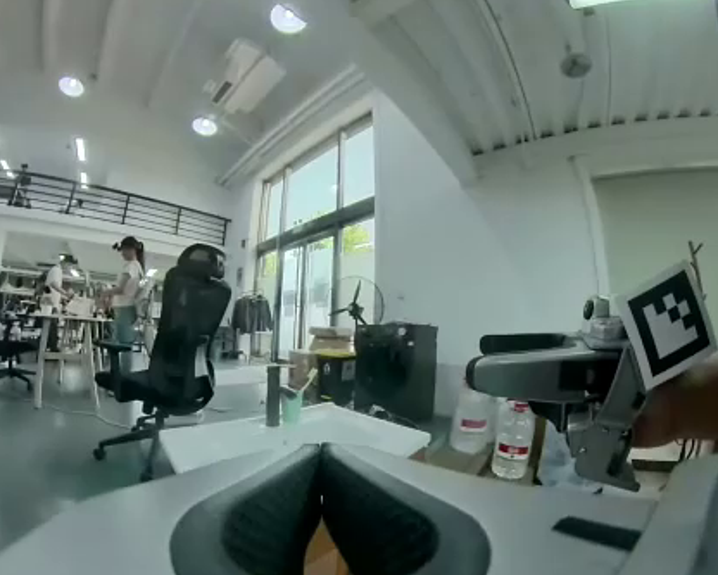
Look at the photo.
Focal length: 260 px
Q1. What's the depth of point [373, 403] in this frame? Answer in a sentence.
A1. It's 2.25 meters away.

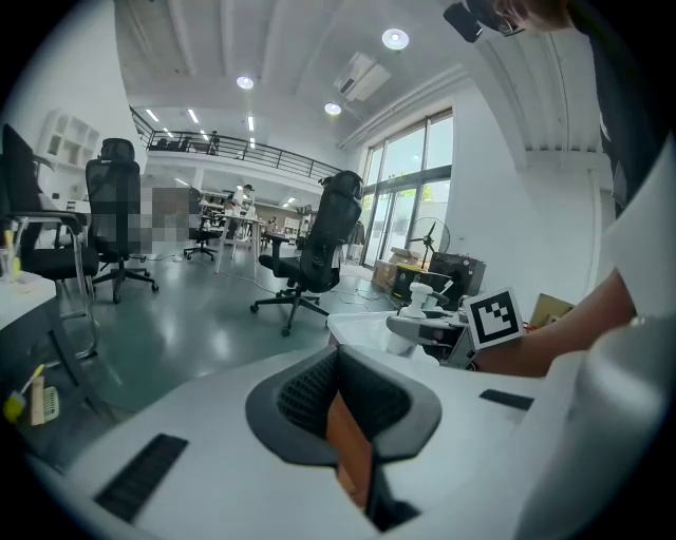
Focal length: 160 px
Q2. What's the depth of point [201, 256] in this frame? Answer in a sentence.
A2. It's 2.35 meters away.

